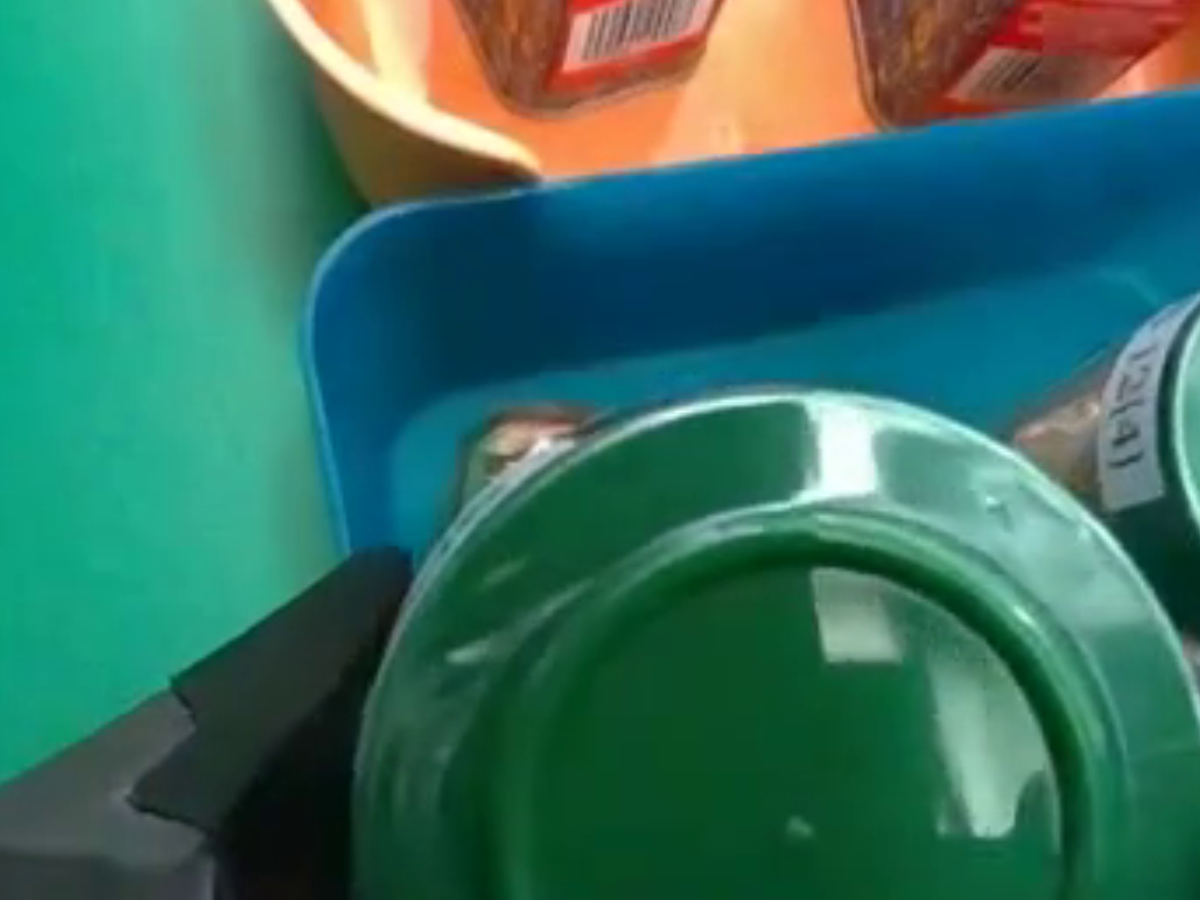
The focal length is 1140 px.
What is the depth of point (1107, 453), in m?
0.116
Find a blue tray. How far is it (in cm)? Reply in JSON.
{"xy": [914, 267], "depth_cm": 20.7}
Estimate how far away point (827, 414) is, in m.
0.063
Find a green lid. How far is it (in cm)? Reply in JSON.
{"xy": [792, 775], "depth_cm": 5.3}
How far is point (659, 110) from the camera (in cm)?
23.2
